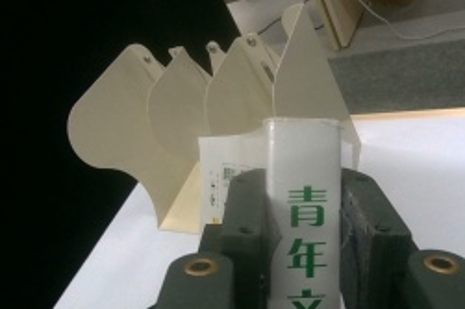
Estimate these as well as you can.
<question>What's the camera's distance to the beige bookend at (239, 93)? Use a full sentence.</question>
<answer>Seen from the camera, the beige bookend at (239, 93) lies at a depth of 384 millimeters.</answer>
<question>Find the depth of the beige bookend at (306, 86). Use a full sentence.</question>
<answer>The distance from the camera to the beige bookend at (306, 86) is 316 millimeters.</answer>
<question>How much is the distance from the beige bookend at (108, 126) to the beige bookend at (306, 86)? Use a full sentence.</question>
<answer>The direct distance between the beige bookend at (108, 126) and the beige bookend at (306, 86) works out to 235 millimeters.</answer>
